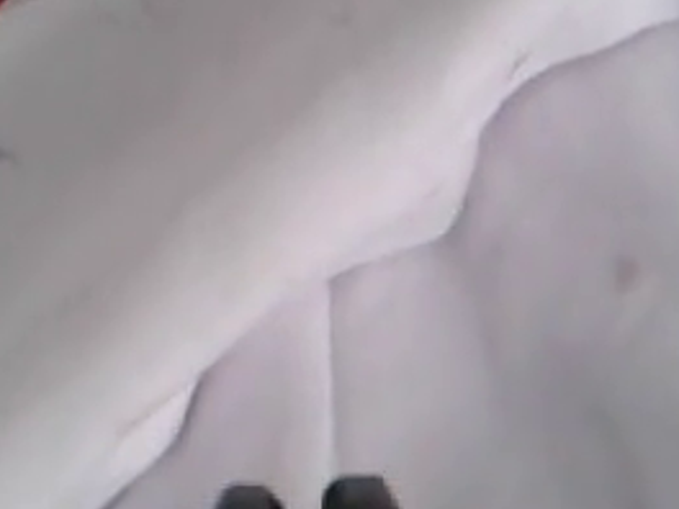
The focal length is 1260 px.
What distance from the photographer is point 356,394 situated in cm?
21.9

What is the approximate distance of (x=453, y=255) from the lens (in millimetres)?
221

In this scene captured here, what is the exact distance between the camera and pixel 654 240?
8.30 inches

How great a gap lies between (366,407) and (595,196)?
53mm

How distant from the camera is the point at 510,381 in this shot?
216 mm

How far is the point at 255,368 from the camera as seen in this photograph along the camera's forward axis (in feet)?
0.688

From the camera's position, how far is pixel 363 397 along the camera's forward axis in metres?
0.219

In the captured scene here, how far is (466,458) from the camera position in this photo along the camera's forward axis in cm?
21.6

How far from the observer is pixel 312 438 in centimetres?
21.0

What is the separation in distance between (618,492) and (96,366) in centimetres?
8.7

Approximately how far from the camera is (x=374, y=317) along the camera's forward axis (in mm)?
220

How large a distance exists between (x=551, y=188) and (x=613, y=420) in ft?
0.131

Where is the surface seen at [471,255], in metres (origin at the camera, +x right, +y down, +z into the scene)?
(0.023, 0.000, 0.221)

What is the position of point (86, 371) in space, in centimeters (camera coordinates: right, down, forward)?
(-3.8, 1.7, 18.8)

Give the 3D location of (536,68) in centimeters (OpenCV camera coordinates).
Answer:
(3.3, -3.1, 21.1)
